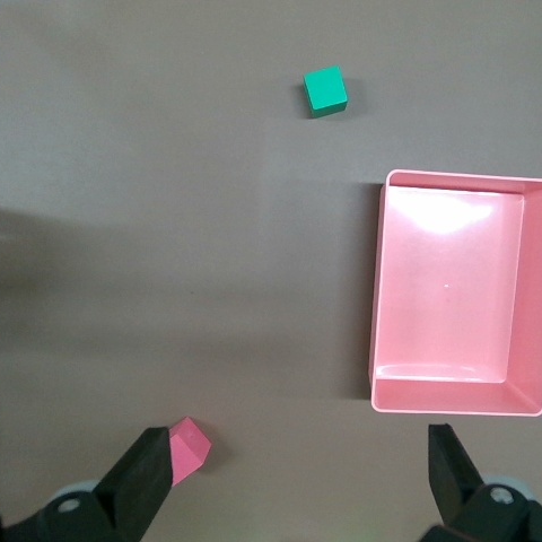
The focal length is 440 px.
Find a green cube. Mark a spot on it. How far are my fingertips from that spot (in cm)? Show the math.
Where the fingertips would meet: pixel (300, 431), depth ≈ 16.4 cm
Green cube: pixel (324, 87), depth ≈ 58.5 cm
Forward = object depth − fingertip depth = 58.5 − 16.4 = 42.1 cm
Right of the fingertips ≈ 0.5 cm
Down from the fingertips ≈ -30.8 cm
Total distance = √(forward² + right² + down²) = √(42.1² + 0.5² + (-30.8)²) = 52.2 cm
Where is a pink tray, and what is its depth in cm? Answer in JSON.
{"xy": [470, 248], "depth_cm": 66.9}
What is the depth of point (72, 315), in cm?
65.8
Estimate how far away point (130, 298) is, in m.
0.658
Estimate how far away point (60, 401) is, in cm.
67.3
